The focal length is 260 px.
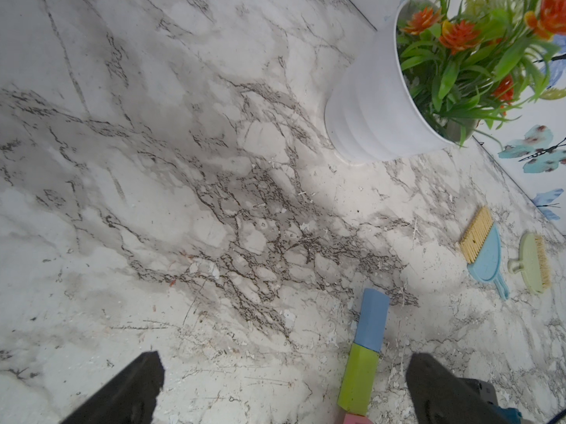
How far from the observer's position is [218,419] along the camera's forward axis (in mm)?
214

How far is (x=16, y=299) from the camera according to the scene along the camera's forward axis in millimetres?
165

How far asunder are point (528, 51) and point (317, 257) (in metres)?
0.216

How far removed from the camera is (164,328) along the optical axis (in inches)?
8.04

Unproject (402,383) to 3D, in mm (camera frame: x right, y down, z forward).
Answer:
(149, 201, 322)

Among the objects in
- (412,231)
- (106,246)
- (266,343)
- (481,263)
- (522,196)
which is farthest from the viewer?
(522,196)

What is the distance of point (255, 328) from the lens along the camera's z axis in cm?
24.0

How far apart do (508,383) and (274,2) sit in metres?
0.654

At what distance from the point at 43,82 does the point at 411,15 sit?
286mm

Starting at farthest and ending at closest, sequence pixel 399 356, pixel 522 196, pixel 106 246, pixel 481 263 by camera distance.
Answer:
pixel 522 196
pixel 481 263
pixel 399 356
pixel 106 246

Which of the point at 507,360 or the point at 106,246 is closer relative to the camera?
the point at 106,246

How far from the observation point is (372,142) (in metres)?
0.263

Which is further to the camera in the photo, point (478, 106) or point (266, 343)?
point (266, 343)

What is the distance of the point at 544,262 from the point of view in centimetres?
55.5

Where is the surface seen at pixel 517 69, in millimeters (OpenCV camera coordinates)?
(154, -88, 172)

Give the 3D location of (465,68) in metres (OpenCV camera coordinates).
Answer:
(0.132, -0.098, 0.190)

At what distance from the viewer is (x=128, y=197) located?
0.668 ft

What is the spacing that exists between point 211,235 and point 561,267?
0.848 m

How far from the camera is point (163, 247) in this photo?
0.211 meters

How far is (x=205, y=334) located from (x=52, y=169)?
162mm

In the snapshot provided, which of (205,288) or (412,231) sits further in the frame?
(412,231)

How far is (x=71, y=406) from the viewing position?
171 mm

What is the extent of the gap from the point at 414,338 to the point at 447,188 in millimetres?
232
